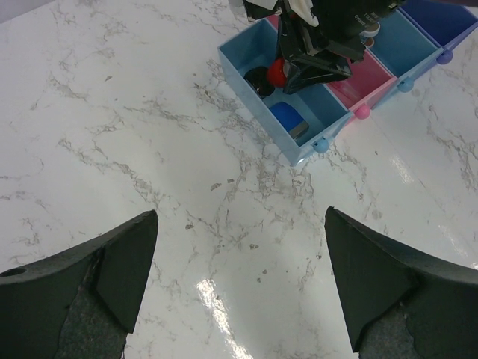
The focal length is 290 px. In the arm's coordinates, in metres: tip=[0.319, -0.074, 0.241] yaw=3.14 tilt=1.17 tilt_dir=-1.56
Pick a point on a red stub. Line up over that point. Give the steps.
Red stub: pixel (276, 76)
Where the gripper would land: (246, 247)
Offset right in the picture: about 0.038 m
Offset up in the picture: about 0.190 m
Picture right, in the arm's axes = (cos(yaw), sin(yaw)) = (cos(3.14), sin(3.14)) = (-1.000, 0.002)
Picture up, in the arm's axes = (-sin(yaw), cos(yaw)) = (-0.002, -1.000)
Move = offset right * picture right + offset up * picture up = 0.038 * (-1.000, 0.002) + 0.190 * (-0.002, -1.000) = (-0.038, -0.190) m
Target = tip + move = (0.319, -0.074) + (-0.038, -0.190) = (0.281, -0.264) m
Length of the move = sqrt((-0.038)^2 + (-0.190)^2) = 0.194 m
Lined up before the move (within 0.02 m)? 0.194 >= 0.02, so no
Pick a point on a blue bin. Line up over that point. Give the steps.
Blue bin: pixel (249, 50)
Where the gripper would land: (246, 247)
Offset right in the picture: about 0.007 m
Offset up in the picture: about 0.263 m
Picture right, in the arm's axes = (cos(yaw), sin(yaw)) = (cos(3.14), sin(3.14)) = (-1.000, 0.002)
Picture up, in the arm's axes = (-sin(yaw), cos(yaw)) = (-0.002, -1.000)
Move = offset right * picture right + offset up * picture up = 0.007 * (-1.000, 0.002) + 0.263 * (-0.002, -1.000) = (-0.008, -0.263) m
Target = tip + move = (0.319, -0.074) + (-0.008, -0.263) = (0.311, -0.337) m
Length of the move = sqrt((-0.008)^2 + (-0.263)^2) = 0.263 m
Lined up before the move (within 0.02 m)? 0.263 >= 0.02, so no
